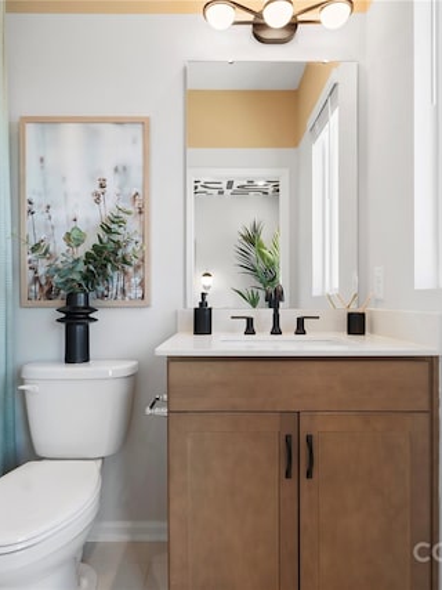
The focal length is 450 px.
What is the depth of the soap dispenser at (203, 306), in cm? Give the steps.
Opposite edges: (204, 272), (202, 335)
Physical span: about 25.5 cm
Span in the image = sqrt((204 - 202)^2 + (335 - 272)^2) = 63 px
Depth = focal length * physical span / span in the image = 450 * 25.5 / 63 = 182.1 cm
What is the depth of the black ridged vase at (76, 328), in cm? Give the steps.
Opposite edges: (76, 291), (76, 364)
Physical span: about 29.2 cm
Span in the image = 364 - 291 = 73 px
Depth = focal length * physical span / span in the image = 450 * 29.2 / 73 = 180.0 cm
